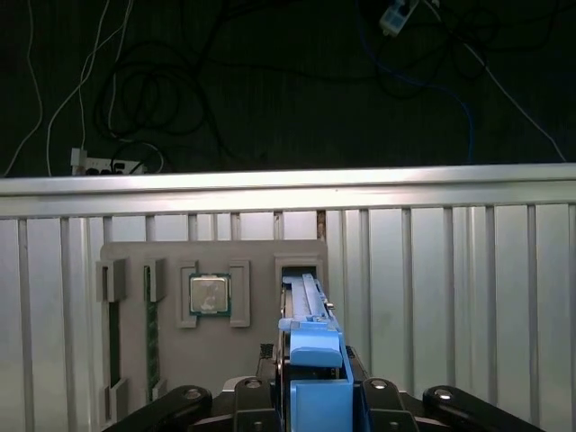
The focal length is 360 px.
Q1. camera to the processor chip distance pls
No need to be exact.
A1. The scene depth at the processor chip is 12 inches.

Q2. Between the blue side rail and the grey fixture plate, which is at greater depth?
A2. Of the blue side rail and the grey fixture plate, the one sitting further away is the grey fixture plate.

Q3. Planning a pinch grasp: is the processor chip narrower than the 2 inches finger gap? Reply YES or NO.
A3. YES

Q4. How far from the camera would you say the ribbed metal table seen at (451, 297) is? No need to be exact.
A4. In camera coordinates, the ribbed metal table has a depth of 13 inches.

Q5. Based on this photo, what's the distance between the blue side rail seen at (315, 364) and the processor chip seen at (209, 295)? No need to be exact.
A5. As the crow flies, the blue side rail to the processor chip is 8 inches.

